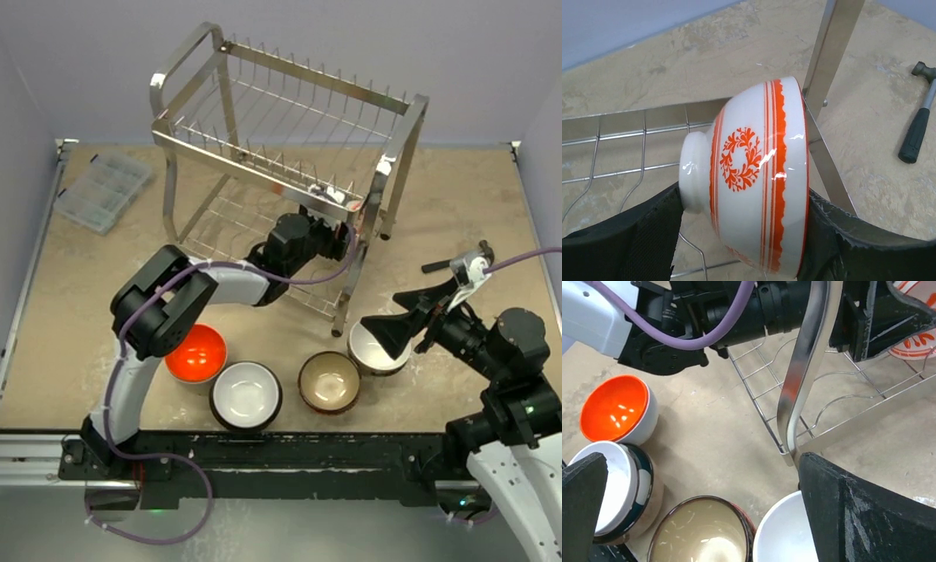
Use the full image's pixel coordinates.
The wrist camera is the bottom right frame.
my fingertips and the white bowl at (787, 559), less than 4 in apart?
no
